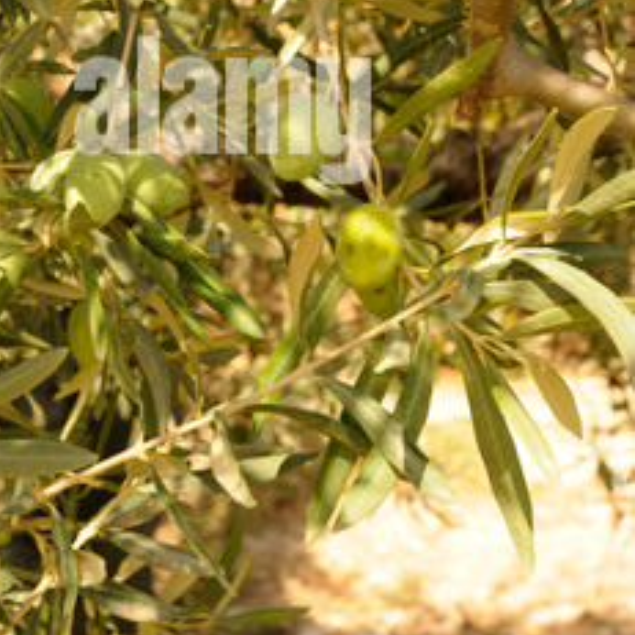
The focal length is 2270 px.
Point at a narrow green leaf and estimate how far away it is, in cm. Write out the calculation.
Pixel: (498, 454)
Edges: (463, 336), (531, 564)
Apparent size = sqrt((531 - 463)^2 + (564 - 336)^2) = 238 px
Actual size ≈ 5.5 cm
Depth = focal length * actual size / apparent size = 2270 * 5.5 / 238 = 52.5 cm
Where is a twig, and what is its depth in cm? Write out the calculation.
Pixel: (246, 399)
Edges: (48, 498), (449, 290)
Apparent size = sqrt((449 - 48)^2 + (498 - 290)^2) = 452 px
Actual size ≈ 10.7 cm
Depth = focal length * actual size / apparent size = 2270 * 10.7 / 452 = 53.7 cm
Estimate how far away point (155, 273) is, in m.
0.565
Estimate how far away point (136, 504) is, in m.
0.570
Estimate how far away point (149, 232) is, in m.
0.565
